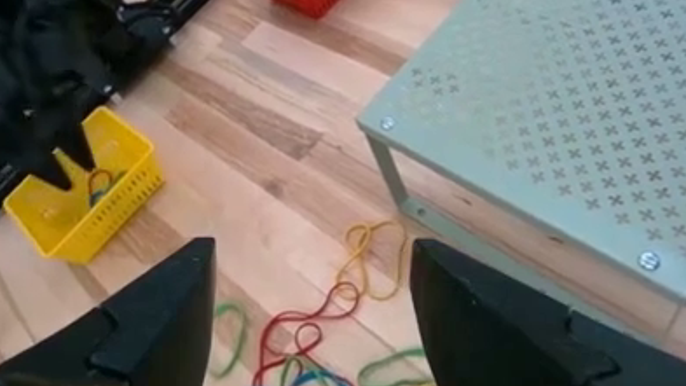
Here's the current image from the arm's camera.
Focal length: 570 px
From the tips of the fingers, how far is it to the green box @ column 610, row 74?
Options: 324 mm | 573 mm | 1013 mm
324 mm
